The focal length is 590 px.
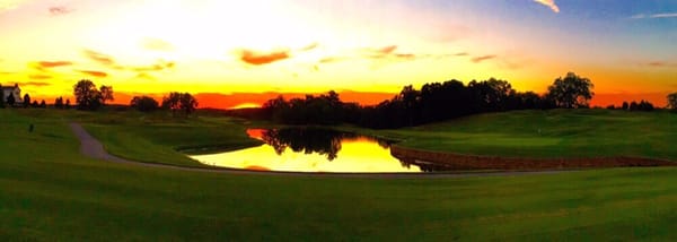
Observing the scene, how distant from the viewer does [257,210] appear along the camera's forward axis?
593 inches

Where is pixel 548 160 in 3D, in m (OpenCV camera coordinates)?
(14.65, 2.71, 41.41)

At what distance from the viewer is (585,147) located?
46250 millimetres

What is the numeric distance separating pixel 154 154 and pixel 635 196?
34129mm

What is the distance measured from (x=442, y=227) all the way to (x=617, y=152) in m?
34.9

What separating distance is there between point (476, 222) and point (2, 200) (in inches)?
407

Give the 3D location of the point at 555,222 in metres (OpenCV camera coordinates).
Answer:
(4.60, 2.14, 12.59)

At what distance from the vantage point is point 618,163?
39.0m

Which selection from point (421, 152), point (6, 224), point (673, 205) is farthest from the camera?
point (421, 152)

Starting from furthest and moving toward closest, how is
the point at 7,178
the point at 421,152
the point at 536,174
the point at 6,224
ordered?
the point at 421,152
the point at 536,174
the point at 7,178
the point at 6,224

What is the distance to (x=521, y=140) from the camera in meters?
60.6

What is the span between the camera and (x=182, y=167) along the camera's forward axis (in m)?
26.7

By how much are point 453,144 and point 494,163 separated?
1351cm

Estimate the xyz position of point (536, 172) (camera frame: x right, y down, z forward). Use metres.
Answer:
(8.58, 2.22, 25.75)

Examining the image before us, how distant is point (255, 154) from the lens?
57.6 meters

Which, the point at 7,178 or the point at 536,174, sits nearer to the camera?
the point at 7,178

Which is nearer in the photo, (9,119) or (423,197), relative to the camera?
(423,197)

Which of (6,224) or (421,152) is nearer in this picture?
(6,224)

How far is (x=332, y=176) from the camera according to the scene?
933 inches

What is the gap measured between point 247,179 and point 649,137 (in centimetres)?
4315

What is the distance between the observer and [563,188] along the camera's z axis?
18.6m

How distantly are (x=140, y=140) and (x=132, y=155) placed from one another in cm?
2755

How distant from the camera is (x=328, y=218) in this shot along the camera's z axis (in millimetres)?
14320
